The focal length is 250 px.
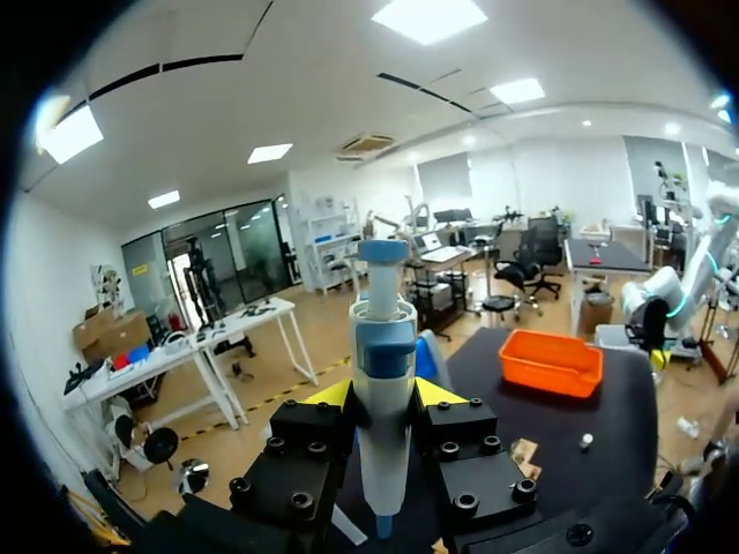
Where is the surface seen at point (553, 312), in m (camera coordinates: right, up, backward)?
(1.890, -0.252, -2.227)

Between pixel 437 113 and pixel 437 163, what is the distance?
110.27 inches

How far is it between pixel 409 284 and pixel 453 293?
2.422 feet

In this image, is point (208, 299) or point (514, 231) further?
point (514, 231)

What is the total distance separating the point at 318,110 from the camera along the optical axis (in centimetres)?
215.2

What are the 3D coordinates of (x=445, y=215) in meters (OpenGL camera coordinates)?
(1.560, 1.840, -5.770)

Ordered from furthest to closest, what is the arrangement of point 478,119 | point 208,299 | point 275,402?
point 478,119 → point 208,299 → point 275,402

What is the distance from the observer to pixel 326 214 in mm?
4639

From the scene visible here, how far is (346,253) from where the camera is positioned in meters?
4.932

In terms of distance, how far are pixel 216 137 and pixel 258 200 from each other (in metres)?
3.283

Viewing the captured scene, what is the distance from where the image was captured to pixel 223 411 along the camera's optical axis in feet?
4.546

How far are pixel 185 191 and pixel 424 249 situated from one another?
4161 mm

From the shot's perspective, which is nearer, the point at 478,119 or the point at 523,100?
the point at 523,100

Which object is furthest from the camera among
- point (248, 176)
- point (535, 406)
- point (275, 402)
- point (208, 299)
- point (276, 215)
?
point (276, 215)

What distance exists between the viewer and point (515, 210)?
447.0cm

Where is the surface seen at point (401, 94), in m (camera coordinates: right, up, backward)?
(0.212, 2.187, -2.099)

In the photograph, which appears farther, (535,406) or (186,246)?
(186,246)

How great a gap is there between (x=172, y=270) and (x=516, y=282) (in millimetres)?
6027

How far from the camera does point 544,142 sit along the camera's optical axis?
3415mm

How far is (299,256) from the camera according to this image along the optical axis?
15.979 ft

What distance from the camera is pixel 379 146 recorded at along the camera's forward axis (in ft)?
12.547

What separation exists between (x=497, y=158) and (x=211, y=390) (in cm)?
591.6

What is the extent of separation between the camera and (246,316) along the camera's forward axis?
1672 millimetres
